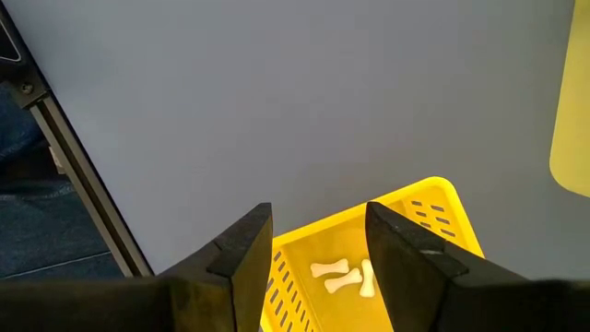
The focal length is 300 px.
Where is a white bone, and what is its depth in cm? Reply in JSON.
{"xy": [353, 278], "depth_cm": 20.0}
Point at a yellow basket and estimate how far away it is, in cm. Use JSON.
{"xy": [301, 309], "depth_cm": 19.7}
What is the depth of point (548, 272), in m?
0.192
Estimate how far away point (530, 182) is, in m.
0.189
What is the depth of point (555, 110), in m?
0.184
